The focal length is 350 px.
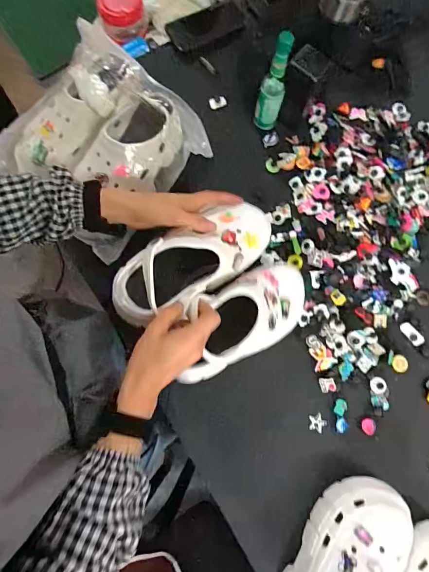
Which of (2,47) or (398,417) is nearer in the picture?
(398,417)

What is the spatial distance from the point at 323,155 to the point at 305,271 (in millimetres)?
218

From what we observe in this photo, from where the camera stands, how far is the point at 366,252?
1.999 ft

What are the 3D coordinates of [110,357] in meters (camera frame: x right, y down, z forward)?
(-0.141, 0.097, 0.477)

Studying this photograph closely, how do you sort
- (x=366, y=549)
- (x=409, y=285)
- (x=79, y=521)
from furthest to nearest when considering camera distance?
(x=409, y=285), (x=366, y=549), (x=79, y=521)

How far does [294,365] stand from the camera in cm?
58.3

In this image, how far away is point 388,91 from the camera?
0.725 meters

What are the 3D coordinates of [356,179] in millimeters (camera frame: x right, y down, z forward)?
(250, -187, 619)

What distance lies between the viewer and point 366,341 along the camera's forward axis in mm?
586

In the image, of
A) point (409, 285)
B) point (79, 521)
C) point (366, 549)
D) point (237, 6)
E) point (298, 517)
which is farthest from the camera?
point (237, 6)

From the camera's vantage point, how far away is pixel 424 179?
0.629m

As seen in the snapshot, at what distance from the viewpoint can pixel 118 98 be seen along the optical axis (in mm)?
546

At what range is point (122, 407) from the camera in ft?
1.249

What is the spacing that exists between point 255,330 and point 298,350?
0.466ft

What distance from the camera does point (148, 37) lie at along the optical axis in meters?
0.679

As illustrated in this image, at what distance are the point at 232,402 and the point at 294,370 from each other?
117 mm

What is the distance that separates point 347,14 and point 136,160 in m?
0.362

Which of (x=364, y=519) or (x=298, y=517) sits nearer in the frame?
(x=364, y=519)

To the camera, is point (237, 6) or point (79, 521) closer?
point (79, 521)

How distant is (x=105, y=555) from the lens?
32.1 cm

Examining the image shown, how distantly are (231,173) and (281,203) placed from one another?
0.107 m

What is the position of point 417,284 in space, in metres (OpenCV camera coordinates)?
(0.350, -0.003, 0.609)

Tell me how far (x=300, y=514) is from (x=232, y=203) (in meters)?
0.485
